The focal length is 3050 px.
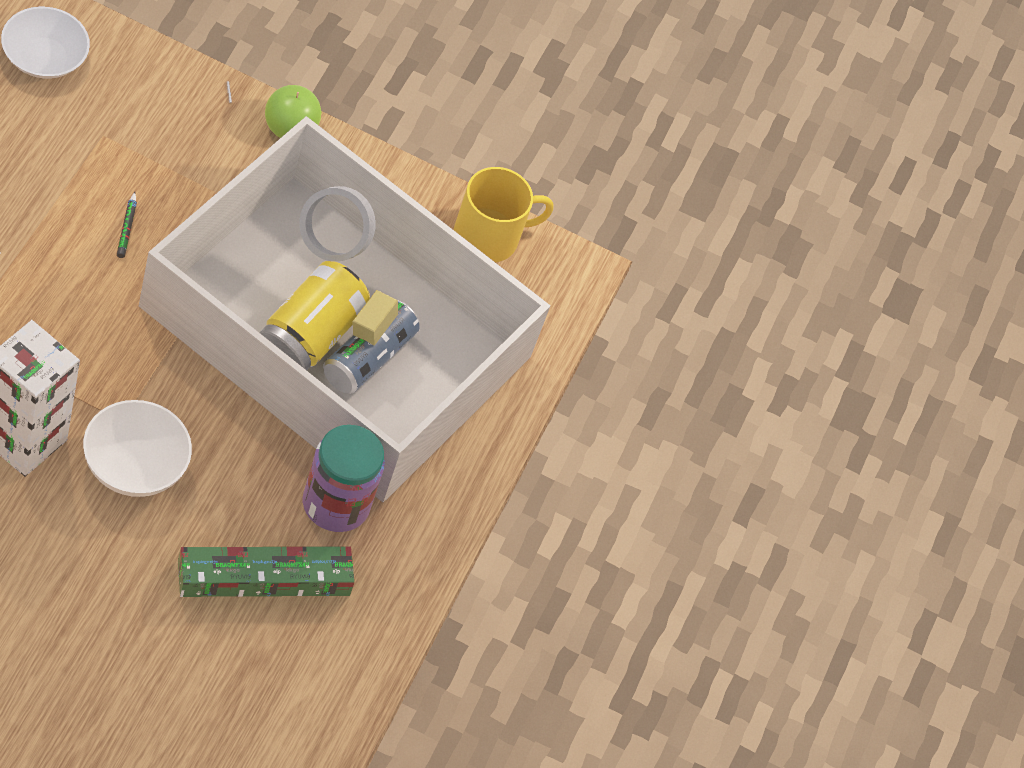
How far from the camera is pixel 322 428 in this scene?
12.173ft

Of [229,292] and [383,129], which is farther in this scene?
[383,129]

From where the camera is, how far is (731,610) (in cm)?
478.9

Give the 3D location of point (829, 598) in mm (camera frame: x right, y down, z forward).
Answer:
(503, 340, 4837)

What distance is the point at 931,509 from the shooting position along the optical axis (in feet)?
16.299

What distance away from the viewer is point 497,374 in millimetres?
3794

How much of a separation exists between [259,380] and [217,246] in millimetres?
232

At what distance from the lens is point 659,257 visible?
16.821 feet

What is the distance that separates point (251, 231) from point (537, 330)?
39.5cm

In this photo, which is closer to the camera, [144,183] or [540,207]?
[144,183]

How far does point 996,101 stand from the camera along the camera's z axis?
546.5cm

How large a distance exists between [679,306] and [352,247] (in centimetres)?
126.0

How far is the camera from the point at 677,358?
5024mm

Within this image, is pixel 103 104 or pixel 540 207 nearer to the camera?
pixel 103 104

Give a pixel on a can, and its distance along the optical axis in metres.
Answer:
(368,356), 3.776 metres

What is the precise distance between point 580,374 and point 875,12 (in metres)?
1.016

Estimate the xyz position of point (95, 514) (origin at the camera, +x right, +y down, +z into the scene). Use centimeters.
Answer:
(-49.7, 15.6, 364.2)

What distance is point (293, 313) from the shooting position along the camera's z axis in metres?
3.750

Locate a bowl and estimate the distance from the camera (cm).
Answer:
(45,42), 399.4 cm
